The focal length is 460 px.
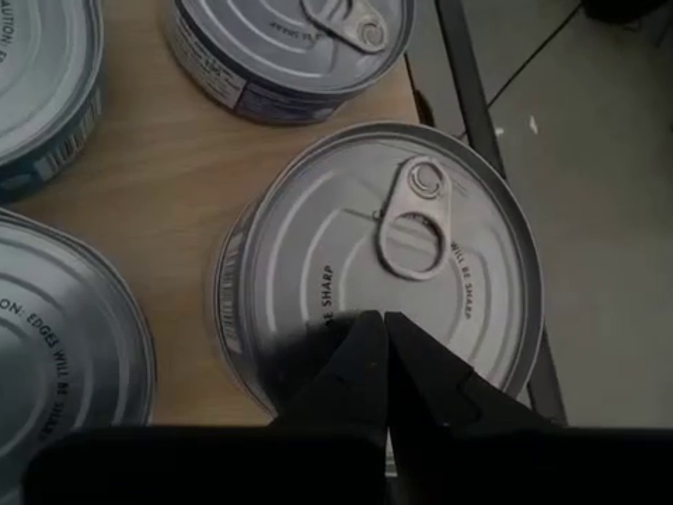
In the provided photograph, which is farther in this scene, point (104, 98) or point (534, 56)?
point (534, 56)

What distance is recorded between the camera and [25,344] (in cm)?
10.6

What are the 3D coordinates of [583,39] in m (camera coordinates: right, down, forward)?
(0.972, -0.835, 1.791)

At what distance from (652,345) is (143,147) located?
2.14m

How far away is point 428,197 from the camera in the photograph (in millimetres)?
119

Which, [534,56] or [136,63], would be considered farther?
[534,56]

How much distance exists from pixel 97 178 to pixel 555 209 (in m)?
1.75

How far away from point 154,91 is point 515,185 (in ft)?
5.24

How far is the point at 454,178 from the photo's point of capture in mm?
125

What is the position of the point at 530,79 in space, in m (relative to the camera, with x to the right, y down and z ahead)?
(0.707, -0.631, 1.665)

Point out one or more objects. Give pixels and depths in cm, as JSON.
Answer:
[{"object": "tin", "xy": [445, 267], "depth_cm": 12.0}]

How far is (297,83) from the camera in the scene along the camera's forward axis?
14.3 centimetres

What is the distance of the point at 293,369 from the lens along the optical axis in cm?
10.5

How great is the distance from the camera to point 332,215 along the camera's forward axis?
112 mm

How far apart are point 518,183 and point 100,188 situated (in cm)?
163.2

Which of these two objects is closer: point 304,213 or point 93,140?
point 304,213

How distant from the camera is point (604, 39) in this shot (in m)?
1.84

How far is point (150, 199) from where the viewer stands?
0.492 ft
